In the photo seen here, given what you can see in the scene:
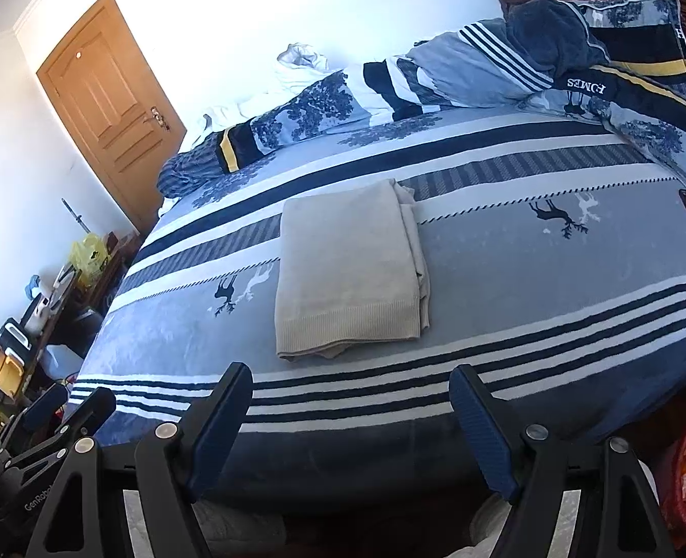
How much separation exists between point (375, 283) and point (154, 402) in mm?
439

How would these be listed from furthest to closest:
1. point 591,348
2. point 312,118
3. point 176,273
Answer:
point 312,118 → point 176,273 → point 591,348

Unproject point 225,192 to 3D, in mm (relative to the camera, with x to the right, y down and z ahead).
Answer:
(-405, -297, 1001)

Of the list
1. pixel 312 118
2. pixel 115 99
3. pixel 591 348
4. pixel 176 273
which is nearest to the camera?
pixel 591 348

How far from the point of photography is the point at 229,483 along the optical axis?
352 mm

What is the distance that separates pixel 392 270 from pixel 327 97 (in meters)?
0.855

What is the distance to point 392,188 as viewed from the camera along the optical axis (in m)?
0.532

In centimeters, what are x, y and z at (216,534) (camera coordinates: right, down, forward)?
(-22.8, 45.1, 38.4)

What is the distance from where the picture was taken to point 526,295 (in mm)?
356

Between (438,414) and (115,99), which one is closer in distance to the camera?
(438,414)

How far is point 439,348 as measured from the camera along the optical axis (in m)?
0.360

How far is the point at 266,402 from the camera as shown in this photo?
0.391m

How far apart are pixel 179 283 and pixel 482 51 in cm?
98.5

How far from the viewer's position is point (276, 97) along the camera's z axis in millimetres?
1223

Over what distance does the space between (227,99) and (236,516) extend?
2171 mm

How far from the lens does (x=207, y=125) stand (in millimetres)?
1341

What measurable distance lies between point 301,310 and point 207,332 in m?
0.212

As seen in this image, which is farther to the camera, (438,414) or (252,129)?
(252,129)

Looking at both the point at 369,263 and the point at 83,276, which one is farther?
the point at 83,276

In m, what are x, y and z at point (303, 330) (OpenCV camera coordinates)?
(-0.054, 0.069, 0.419)

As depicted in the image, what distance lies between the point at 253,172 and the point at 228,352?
758 millimetres

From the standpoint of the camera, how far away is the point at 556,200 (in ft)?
1.451

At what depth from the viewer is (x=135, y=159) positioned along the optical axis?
77.24 inches
